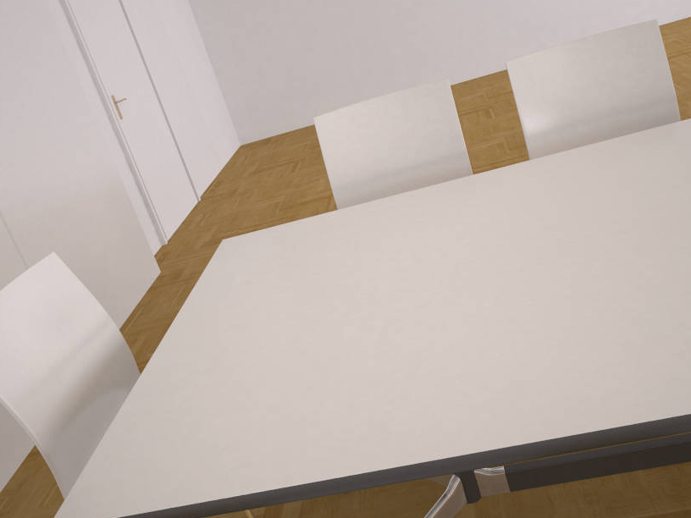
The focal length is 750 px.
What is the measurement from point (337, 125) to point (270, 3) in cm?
450

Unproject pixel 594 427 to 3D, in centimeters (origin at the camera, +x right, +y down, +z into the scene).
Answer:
(34, 23, 105)

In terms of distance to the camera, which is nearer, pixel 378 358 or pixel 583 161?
pixel 378 358

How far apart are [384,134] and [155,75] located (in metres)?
3.49

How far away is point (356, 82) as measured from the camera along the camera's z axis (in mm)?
6840

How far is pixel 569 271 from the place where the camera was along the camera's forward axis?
1472 mm

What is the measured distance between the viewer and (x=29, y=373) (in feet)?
5.52

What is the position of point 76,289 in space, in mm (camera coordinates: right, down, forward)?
(-702, 78, 1948)

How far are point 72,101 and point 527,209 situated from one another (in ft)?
9.55

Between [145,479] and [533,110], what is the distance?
5.64 ft

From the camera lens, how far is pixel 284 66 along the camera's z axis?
269 inches

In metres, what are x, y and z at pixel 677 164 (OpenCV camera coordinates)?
(0.78, -0.22, 1.78)

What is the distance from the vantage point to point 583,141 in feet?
8.01

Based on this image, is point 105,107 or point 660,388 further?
point 105,107

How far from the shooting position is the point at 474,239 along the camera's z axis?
1739 mm

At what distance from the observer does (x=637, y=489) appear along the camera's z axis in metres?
1.90

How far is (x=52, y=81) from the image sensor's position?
3.75 m

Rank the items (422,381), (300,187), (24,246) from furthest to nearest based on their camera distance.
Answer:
(300,187) → (24,246) → (422,381)

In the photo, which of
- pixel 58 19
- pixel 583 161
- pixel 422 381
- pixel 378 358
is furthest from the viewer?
pixel 58 19

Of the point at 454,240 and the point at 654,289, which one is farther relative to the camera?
the point at 454,240

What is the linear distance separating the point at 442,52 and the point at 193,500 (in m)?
6.03

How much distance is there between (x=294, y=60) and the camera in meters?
6.80

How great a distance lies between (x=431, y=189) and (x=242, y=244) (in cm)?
57
